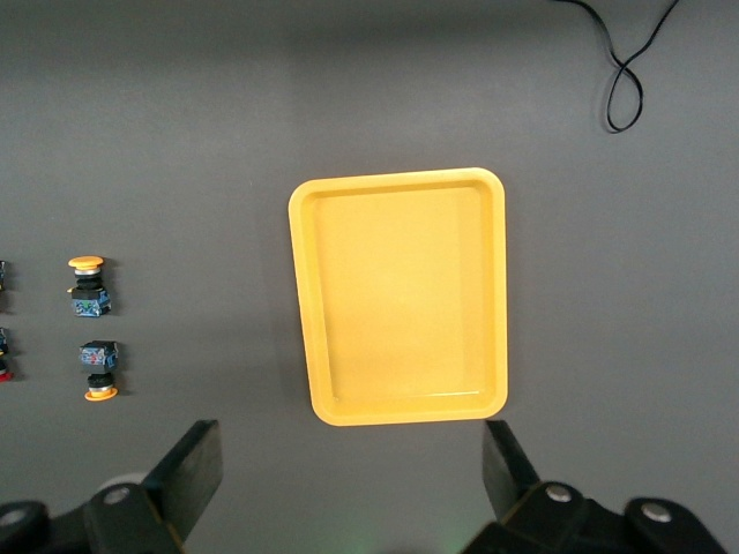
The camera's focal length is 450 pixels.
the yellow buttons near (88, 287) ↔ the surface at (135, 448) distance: 10.2 inches
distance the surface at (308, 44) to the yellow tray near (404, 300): 13.5 inches
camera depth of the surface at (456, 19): 20.8 inches
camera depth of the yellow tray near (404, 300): 23.7 inches
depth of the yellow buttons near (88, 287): 23.4 inches
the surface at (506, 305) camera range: 22.6 inches
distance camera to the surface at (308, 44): 21.3 inches
